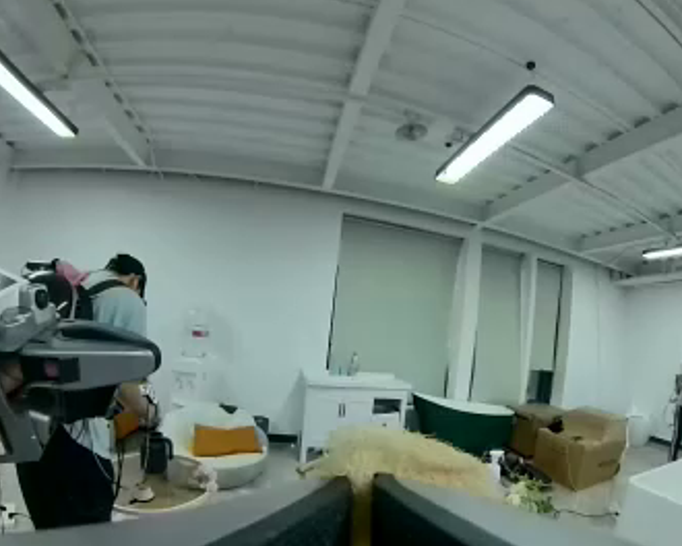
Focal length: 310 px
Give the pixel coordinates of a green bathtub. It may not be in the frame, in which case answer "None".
x=463, y=416

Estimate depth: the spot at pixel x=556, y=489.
196 cm

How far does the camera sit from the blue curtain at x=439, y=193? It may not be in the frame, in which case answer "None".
None

